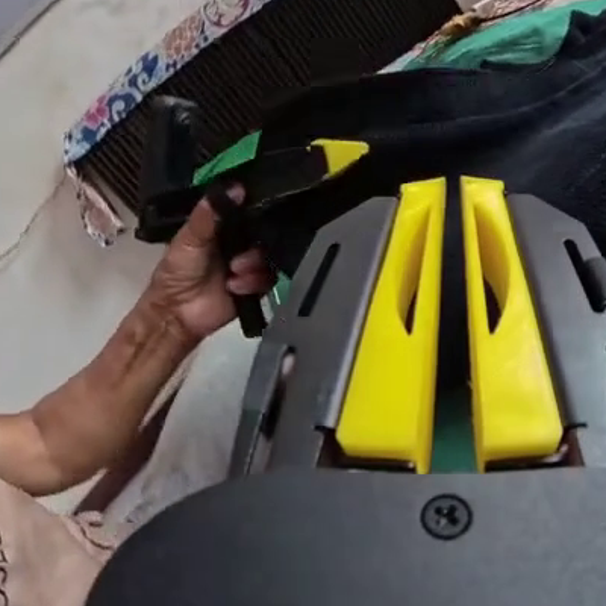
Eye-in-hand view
- Nearer to camera: point [527, 312], or point [84, 137]?
A: point [527, 312]
B: point [84, 137]
- A
- Say how much deeper point [94, 226] sits than point [385, 223].
A: 24.8 centimetres
B: 11.3 centimetres
C: 54.3 centimetres
D: 118.9 centimetres
- D
- Depth-wise, point [159, 84] or point [240, 358]: which comes first?
A: point [240, 358]
B: point [159, 84]
- A
